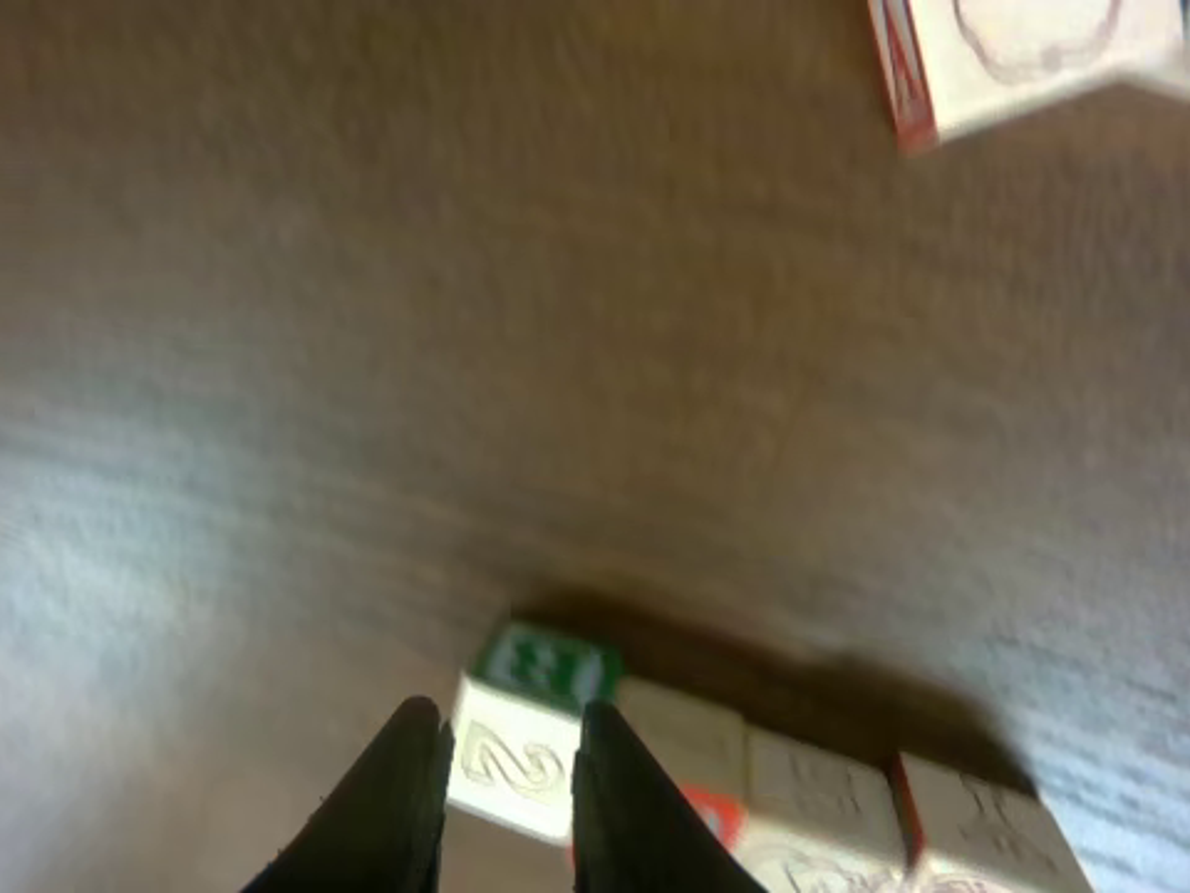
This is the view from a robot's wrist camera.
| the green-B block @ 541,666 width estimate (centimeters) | 2.8 |
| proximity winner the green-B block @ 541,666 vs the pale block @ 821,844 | pale block |
